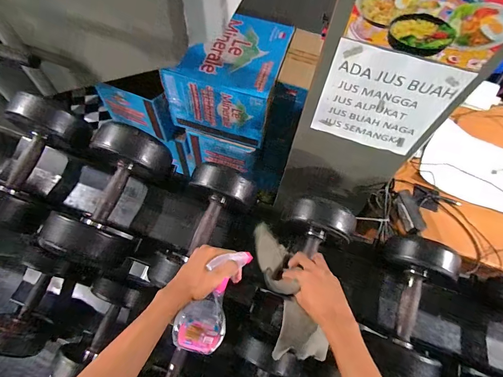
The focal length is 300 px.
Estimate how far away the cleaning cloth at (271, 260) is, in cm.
55.5
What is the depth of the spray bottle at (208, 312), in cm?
50.8
